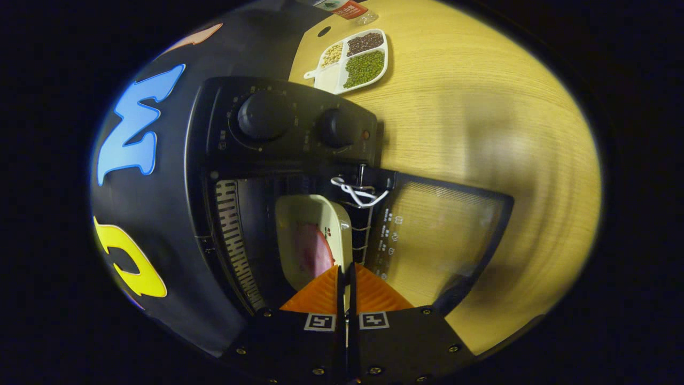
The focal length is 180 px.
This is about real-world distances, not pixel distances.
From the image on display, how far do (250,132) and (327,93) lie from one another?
0.078m

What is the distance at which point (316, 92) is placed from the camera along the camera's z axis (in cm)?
11.1

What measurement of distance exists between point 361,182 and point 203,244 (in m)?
0.147

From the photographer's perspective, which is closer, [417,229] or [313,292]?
[313,292]

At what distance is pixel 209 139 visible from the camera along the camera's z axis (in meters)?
0.069

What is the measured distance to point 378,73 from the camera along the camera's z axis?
15.5 centimetres

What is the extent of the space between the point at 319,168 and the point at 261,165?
1.96 inches

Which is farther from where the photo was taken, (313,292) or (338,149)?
(338,149)

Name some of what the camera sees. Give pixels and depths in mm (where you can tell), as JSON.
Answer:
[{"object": "divided tray", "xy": [356, 60]}, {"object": "dish", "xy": [313, 243], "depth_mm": 174}, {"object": "counter", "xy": [481, 133], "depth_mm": 107}, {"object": "oven", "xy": [256, 176], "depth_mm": 103}]

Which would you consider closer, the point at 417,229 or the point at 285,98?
the point at 285,98

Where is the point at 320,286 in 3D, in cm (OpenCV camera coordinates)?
(-1.5, 6.9, 10.1)

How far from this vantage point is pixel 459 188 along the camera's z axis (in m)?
0.135

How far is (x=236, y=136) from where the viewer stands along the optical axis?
81 millimetres

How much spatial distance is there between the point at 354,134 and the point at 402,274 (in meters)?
0.194

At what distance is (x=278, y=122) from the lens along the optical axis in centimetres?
9.1

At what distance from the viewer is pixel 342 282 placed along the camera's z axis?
10.8 cm

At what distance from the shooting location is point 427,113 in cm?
14.3

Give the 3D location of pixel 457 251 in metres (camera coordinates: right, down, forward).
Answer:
(0.119, 0.064, 0.140)
